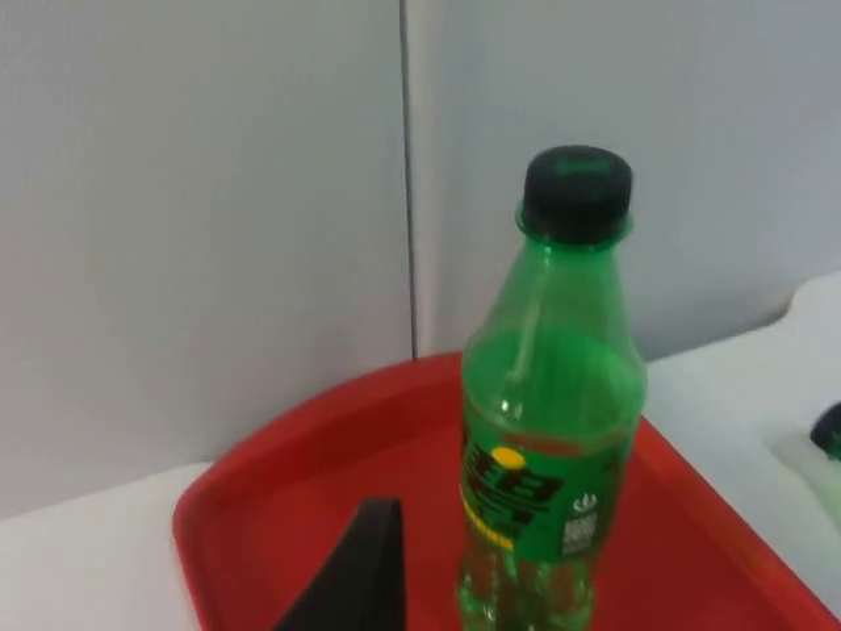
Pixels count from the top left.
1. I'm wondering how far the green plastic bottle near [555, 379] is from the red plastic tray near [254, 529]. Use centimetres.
22.9
